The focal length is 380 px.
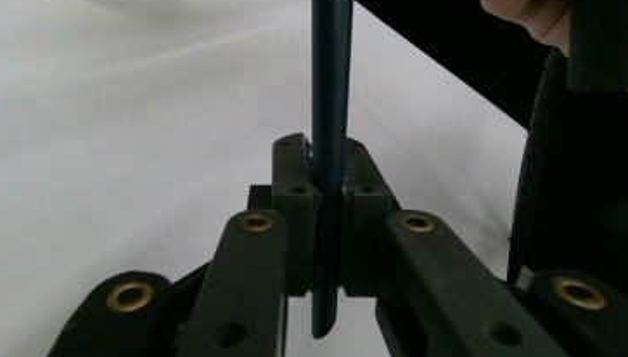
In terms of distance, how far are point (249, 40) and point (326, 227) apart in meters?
0.217

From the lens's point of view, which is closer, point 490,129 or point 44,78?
point 44,78

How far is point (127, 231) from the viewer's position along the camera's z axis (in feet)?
0.454

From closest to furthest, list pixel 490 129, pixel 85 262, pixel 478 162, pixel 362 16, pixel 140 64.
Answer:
pixel 85 262
pixel 140 64
pixel 478 162
pixel 490 129
pixel 362 16

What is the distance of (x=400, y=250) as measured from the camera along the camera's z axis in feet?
0.230

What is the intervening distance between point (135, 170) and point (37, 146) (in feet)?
0.122

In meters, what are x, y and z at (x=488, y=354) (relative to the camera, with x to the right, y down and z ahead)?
(0.022, 0.022, 0.048)

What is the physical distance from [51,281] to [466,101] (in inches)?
16.29

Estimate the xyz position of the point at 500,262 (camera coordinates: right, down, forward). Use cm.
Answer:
(12.1, 5.4, 25.1)

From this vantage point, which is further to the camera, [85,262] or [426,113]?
[426,113]

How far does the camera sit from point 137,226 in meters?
0.142

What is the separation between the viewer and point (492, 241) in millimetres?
261

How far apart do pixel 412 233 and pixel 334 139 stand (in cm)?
2.5

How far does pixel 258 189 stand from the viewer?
94 millimetres

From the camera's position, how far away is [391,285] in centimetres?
8.1

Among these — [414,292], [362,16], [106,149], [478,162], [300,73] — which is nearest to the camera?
[414,292]

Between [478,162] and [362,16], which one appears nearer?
[478,162]

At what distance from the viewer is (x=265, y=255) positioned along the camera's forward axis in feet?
0.215

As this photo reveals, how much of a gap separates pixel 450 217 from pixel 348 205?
0.622 feet

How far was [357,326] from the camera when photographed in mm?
164

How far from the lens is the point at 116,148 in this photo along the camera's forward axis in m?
0.158

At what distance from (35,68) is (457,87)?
1.323 ft

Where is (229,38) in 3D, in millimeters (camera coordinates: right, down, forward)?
(-59, -98, 257)
